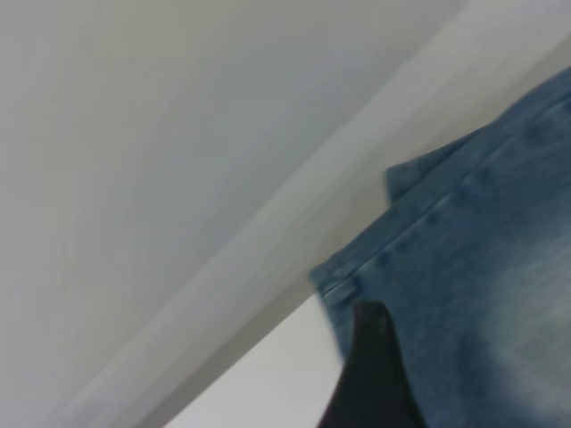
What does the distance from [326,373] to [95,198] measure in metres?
0.188

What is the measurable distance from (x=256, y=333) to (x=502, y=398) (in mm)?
157

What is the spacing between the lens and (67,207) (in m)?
0.367

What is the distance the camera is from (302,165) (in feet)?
1.222

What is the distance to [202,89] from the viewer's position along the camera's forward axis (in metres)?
0.347

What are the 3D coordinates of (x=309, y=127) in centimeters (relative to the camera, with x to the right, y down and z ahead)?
(1.2, -6.3, 36.4)

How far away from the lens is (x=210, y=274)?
395 millimetres

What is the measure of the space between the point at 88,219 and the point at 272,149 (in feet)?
0.438

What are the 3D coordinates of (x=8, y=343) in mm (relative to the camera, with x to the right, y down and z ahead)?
(-205, 90, 400)

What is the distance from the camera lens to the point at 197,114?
0.352m

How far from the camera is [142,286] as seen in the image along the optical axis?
15.72 inches

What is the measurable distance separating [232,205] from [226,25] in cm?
11.9

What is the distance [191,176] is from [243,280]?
8.1 cm

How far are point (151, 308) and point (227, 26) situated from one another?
0.681 ft

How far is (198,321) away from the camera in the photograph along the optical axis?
39.5cm

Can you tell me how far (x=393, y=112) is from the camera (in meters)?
0.356

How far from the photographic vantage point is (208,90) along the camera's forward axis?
1.139 feet

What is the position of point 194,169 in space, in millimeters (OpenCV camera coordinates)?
(-65, -34, 366)
